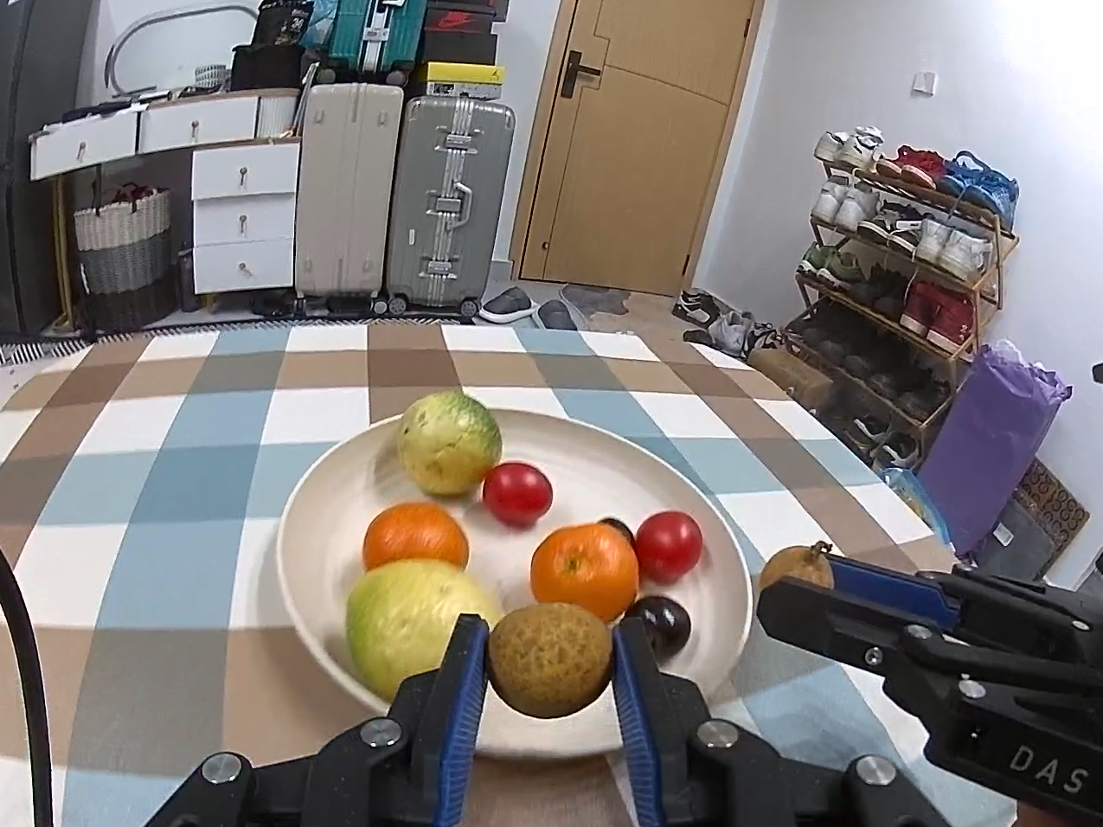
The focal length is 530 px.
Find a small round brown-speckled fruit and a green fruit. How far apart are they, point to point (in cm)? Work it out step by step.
Small round brown-speckled fruit: pixel (552, 652), depth ≈ 10.6 cm
Green fruit: pixel (451, 437), depth ≈ 23.1 cm
Gap in the image plane ≈ 7.2 cm
Depth gap = 23.1 − 10.6 = 12.5 cm
Total distance = √(gap in the image plane² + depth gap²) = √(7.2² + 12.5²) = 14.4 cm
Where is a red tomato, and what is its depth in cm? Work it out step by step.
Position in the image: (667, 539)
Edge pixels: (660, 513), (679, 578)
Span in the image = √((679 − 660)² + (578 − 513)²) = 68 px
Real span ≈ 3.0 cm
Distance = focal length × real span / span in the image = 530 × 3.0 / 68 = 23.4 cm
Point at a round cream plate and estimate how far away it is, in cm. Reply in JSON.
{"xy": [605, 477], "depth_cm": 28.9}
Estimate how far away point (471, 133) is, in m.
1.31
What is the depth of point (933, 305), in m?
1.12
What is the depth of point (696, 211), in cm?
220.4
